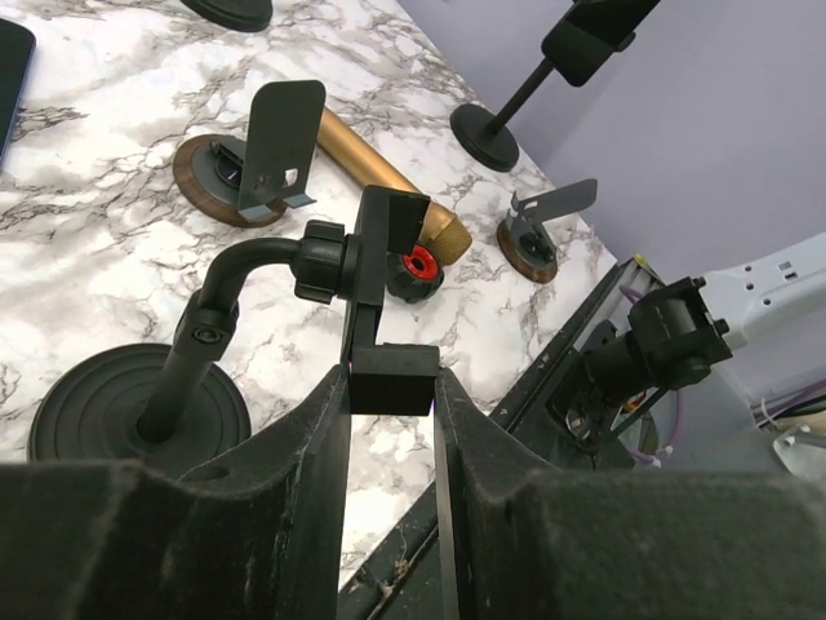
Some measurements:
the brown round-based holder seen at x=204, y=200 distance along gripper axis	9.2 in
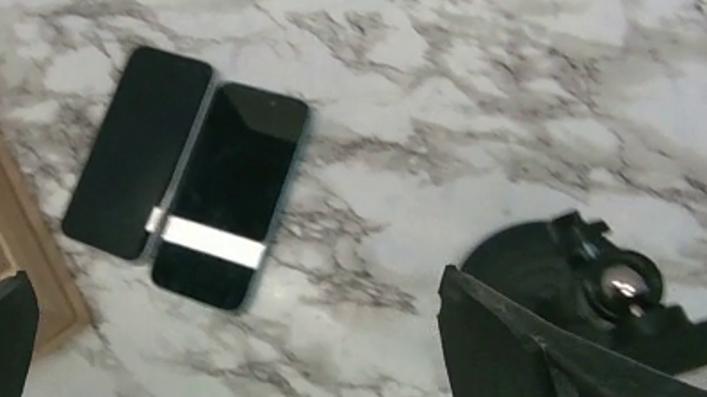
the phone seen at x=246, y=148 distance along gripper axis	9.5 in
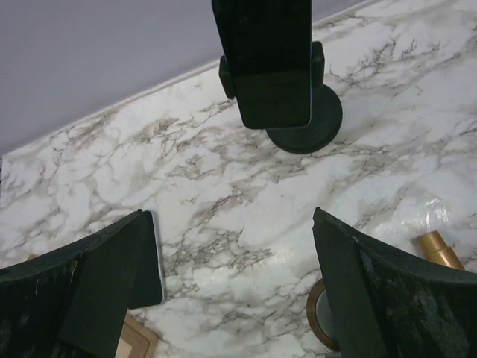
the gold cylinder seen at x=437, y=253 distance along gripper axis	2.5 in
